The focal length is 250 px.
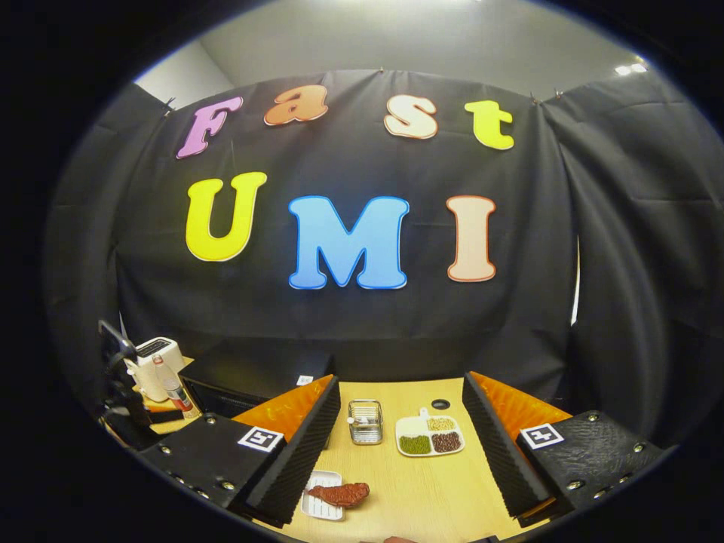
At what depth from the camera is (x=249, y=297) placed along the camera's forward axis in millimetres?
692

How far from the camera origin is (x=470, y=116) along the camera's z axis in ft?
2.199

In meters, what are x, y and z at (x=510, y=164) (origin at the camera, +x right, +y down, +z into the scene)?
(0.506, -0.444, 0.665)

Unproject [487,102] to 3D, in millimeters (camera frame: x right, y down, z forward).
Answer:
(472, -801, 664)

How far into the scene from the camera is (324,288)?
68.8cm

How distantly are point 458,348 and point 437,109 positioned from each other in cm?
95.4

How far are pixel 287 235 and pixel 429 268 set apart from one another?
428mm

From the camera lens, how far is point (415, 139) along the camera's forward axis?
67.5 cm

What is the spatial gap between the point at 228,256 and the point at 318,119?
587mm

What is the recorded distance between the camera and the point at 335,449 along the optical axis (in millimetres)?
403

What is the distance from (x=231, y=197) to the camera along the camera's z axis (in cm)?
68.4

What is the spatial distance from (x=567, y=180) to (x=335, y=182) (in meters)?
0.826

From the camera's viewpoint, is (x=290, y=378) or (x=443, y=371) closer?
(x=290, y=378)

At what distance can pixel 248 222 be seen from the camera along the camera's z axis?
68.5 cm

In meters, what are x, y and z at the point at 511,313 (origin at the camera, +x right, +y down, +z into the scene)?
(0.485, 0.156, 0.674)

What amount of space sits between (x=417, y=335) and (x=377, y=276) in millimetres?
234

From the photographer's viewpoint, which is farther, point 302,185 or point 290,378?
point 302,185

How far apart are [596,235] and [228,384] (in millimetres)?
1082

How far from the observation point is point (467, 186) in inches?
26.48

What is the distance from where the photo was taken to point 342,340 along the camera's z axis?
689mm
